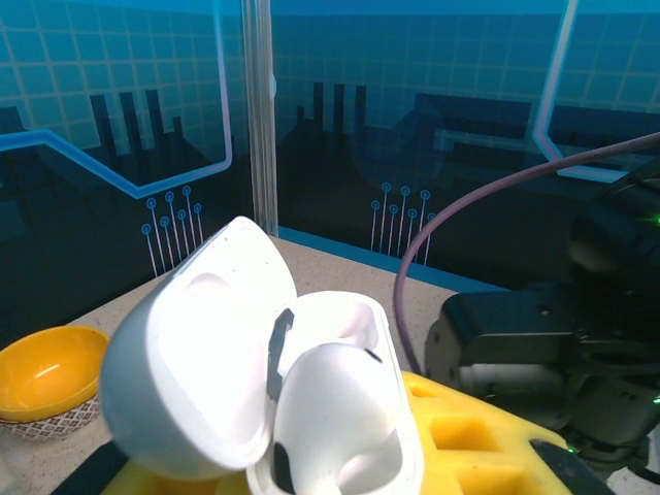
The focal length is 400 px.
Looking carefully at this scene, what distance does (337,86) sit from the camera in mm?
708

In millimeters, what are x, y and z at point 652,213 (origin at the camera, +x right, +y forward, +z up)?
(144, 177, 15)

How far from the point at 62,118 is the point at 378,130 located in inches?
18.53

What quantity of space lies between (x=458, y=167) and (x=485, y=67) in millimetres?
152

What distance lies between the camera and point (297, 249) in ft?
2.588

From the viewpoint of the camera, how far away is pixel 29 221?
0.501 m

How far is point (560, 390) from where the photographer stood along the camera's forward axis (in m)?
0.190

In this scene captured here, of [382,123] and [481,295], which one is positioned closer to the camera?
[481,295]

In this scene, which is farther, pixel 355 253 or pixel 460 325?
pixel 355 253

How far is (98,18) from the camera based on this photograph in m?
0.515

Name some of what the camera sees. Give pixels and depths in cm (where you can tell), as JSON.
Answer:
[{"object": "purple cable", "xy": [399, 311]}, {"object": "white case", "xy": [410, 451], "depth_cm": 5.3}]

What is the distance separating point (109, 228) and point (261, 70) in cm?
39.2

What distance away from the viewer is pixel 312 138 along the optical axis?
0.776m

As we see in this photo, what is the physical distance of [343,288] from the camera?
0.666 m

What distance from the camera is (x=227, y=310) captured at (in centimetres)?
6.4

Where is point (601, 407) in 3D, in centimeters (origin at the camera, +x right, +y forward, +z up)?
(13.8, 20.1, -8.1)

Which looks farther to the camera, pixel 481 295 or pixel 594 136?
pixel 594 136

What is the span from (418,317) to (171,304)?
1.892ft
